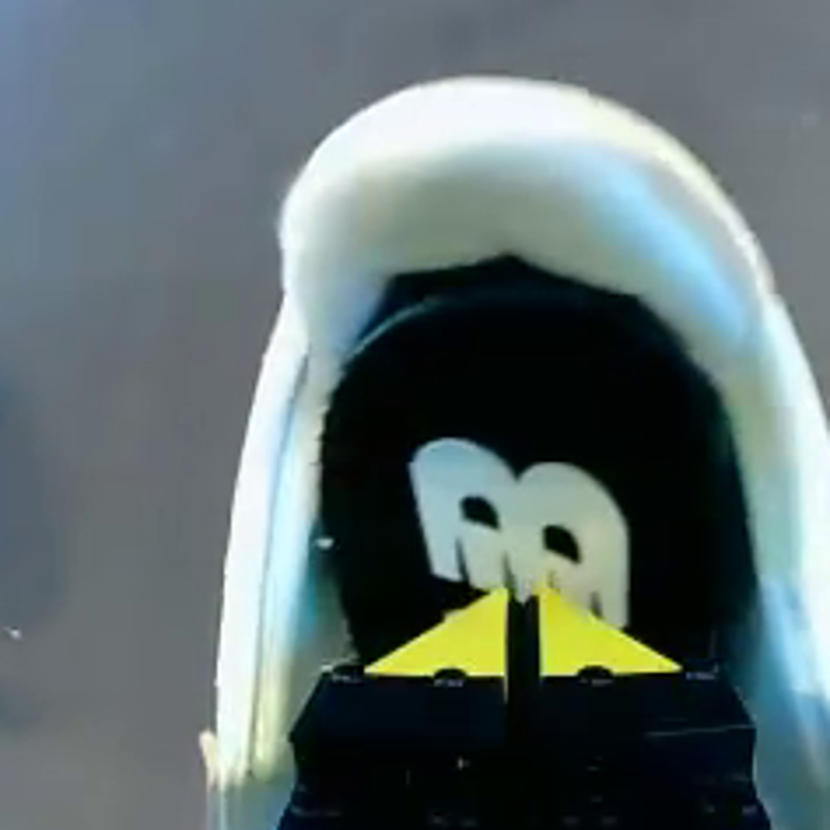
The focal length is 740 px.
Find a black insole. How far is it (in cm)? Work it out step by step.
Location: (513, 362)
Edges: (324, 459), (737, 463)
Size in pixels = sqrt((737 - 324)^2 + (463 - 459)^2) = 413 px
True size: about 5.5 cm
Distance from the camera = focal length * true size / size in pixels = 740 * 5.5 / 413 = 9.9 cm
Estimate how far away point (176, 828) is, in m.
0.16
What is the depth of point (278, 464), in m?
0.09
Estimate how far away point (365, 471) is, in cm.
9.7
